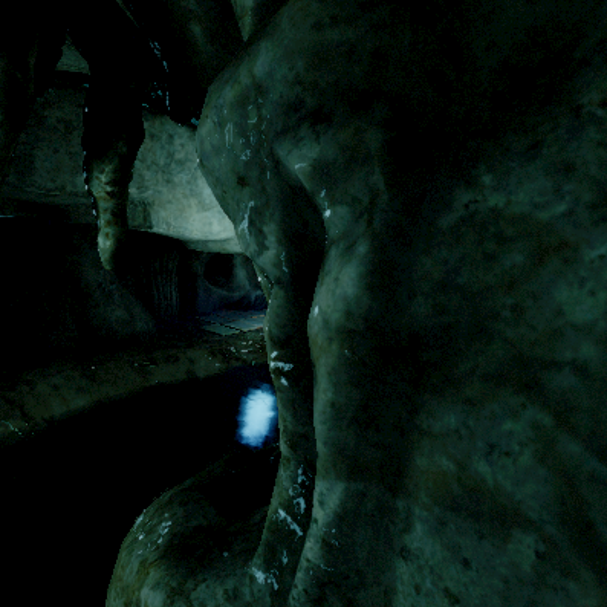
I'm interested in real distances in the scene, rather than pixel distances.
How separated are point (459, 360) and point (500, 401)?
10 centimetres

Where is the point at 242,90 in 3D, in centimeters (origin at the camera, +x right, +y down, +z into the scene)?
(-14, -49, 113)

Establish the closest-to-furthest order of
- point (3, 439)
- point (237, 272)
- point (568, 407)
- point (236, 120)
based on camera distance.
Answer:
point (568, 407), point (236, 120), point (3, 439), point (237, 272)

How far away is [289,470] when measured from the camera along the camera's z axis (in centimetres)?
142

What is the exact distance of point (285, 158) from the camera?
3.49 feet

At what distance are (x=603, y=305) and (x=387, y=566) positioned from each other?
2.33 feet

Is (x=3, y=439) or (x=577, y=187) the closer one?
(x=577, y=187)

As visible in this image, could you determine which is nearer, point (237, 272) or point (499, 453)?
point (499, 453)

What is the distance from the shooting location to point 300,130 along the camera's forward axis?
3.39 ft

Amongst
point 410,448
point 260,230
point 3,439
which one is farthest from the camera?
point 3,439

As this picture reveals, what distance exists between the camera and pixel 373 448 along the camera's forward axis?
104cm

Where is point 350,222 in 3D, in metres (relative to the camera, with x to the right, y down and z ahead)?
(0.10, -0.17, 1.02)

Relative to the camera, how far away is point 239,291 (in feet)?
47.1

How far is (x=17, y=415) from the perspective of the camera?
6.77m

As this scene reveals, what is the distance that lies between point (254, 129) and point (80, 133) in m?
5.74

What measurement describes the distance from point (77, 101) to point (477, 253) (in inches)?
245

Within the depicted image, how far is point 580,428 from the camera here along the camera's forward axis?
733mm

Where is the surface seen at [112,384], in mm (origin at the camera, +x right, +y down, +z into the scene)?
(-3176, 1346, 8271)

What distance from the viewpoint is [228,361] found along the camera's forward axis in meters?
10.6

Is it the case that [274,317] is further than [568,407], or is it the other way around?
[274,317]

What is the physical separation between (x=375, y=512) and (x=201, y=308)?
12.7 meters

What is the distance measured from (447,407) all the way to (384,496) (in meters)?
0.30

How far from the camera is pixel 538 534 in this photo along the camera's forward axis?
771 mm
